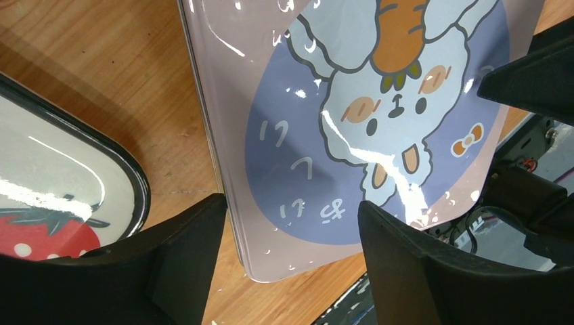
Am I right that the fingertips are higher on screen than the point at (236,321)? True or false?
true
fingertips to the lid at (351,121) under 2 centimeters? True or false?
false
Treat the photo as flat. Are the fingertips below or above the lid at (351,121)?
below
